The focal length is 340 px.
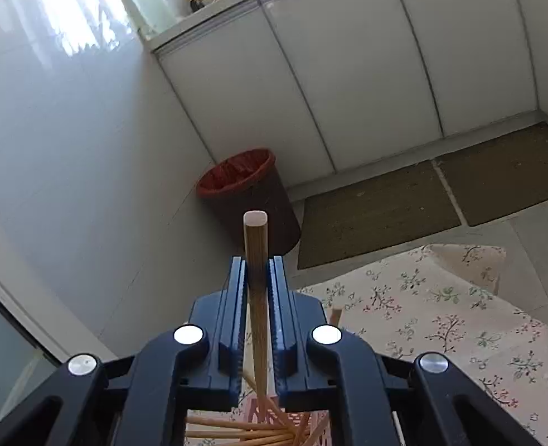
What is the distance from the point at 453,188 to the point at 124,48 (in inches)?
43.89

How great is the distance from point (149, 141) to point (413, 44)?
2.789 ft

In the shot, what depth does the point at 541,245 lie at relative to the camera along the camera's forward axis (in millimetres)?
658

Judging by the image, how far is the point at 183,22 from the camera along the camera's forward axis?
927mm

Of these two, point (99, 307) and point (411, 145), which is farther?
point (411, 145)

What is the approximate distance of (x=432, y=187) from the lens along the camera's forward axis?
3.381ft

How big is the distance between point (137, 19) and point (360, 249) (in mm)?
1036

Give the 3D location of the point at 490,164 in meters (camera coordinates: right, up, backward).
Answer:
(0.721, 0.172, -0.964)

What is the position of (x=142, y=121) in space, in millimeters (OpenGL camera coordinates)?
(-380, 289, -916)

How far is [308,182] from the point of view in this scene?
1.259 m

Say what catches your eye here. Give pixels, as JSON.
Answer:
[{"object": "wooden chopstick", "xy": [256, 295]}]

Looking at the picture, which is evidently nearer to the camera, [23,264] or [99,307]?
[23,264]

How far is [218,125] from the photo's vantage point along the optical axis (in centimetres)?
116.1

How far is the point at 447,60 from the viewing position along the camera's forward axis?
89.1cm

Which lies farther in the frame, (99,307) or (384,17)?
(384,17)

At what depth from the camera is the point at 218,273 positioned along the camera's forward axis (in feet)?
3.632

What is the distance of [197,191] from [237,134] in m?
0.274

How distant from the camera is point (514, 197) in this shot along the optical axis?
812mm
